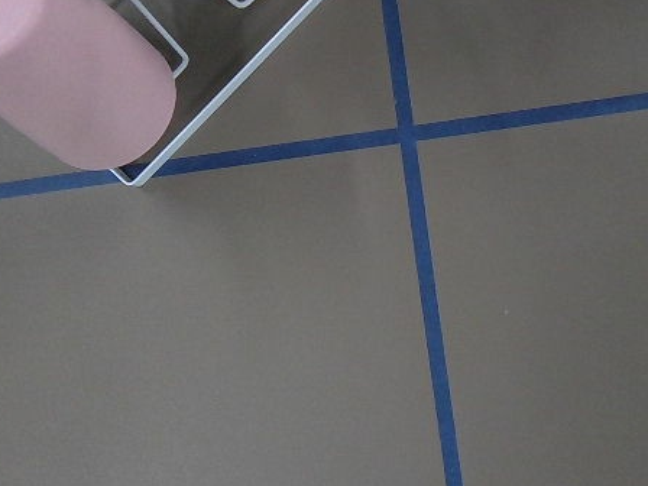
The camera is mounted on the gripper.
Between the spot at (47, 125) and the spot at (57, 485), the one that lies farther from the camera is the spot at (57, 485).
The distance from the spot at (407, 2) to the spot at (200, 291) is 21.8 centimeters.
As the crow flies, the spot at (362, 288) to the spot at (47, 125) is 19.6 centimeters.
